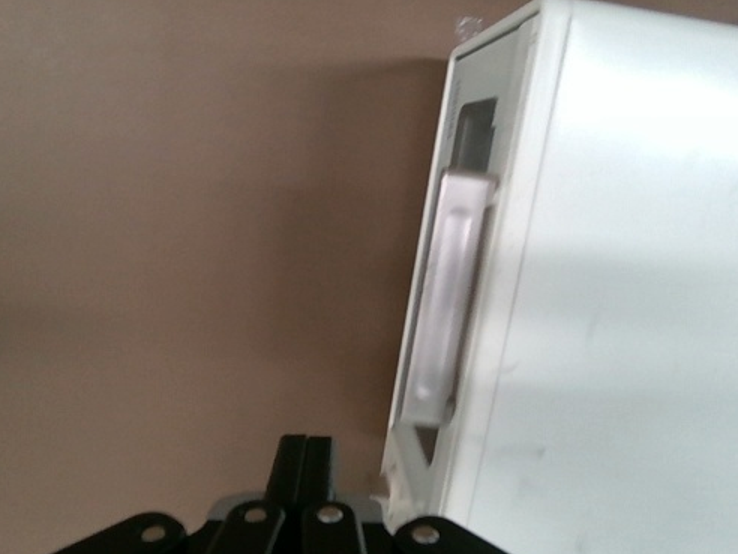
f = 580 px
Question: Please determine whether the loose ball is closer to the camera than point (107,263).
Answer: I'd need a view that shows the loose ball, and this one doesn't.

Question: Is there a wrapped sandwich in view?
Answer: No

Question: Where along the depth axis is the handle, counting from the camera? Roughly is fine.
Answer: Measured from the camera, the handle is 291mm away.

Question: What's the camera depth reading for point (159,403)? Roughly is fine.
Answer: In this image, the depth of point (159,403) is roughly 486mm.

